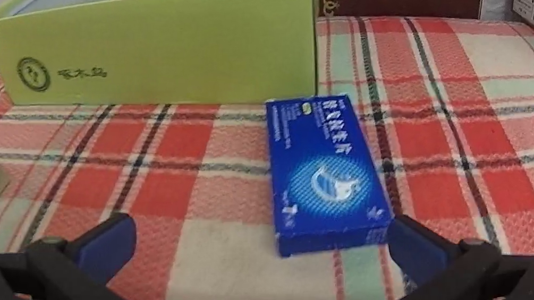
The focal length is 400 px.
the blue box at (325, 185)_width: 53 mm
